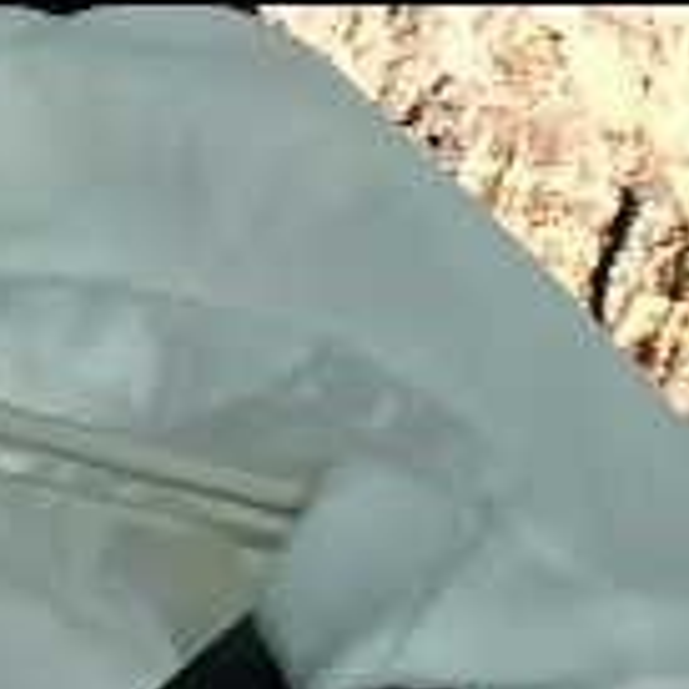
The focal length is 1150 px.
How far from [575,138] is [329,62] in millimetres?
91

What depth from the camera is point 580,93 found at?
420 millimetres

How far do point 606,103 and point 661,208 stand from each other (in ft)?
0.137

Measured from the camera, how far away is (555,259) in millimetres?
422

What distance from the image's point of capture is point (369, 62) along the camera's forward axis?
422 millimetres

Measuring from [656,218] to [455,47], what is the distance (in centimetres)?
9.3

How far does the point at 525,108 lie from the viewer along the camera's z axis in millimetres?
422

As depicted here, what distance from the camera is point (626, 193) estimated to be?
42.2 cm

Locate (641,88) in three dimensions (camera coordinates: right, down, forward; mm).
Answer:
(103, -88, 419)

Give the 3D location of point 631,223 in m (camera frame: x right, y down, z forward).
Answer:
(0.101, -0.042, 0.422)

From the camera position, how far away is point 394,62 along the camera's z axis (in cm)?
42.2

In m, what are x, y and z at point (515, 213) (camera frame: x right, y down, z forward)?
(0.061, -0.046, 0.424)

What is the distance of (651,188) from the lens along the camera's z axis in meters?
0.421

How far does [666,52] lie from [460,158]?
7.7 centimetres

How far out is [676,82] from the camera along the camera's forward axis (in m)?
0.418

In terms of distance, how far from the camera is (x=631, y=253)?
0.423 meters
